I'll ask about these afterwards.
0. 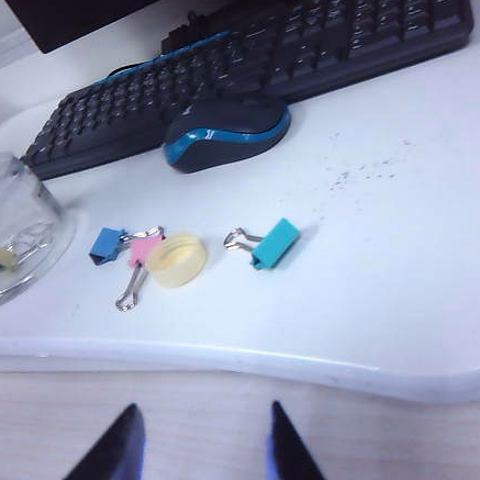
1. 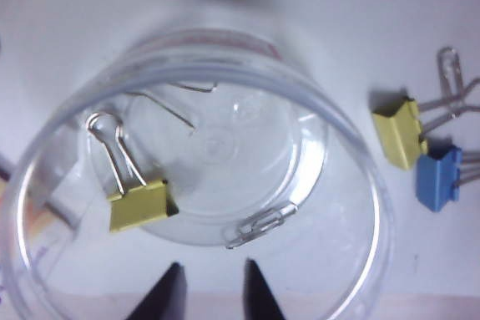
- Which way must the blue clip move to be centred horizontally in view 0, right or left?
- right
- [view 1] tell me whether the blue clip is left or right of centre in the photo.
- right
